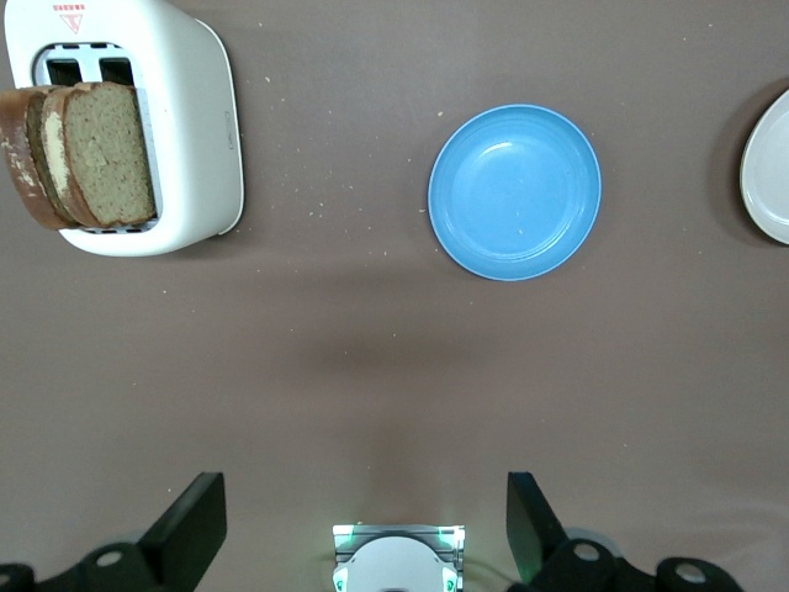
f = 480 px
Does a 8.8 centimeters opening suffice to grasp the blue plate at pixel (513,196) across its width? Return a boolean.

False

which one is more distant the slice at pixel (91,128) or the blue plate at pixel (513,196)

The blue plate

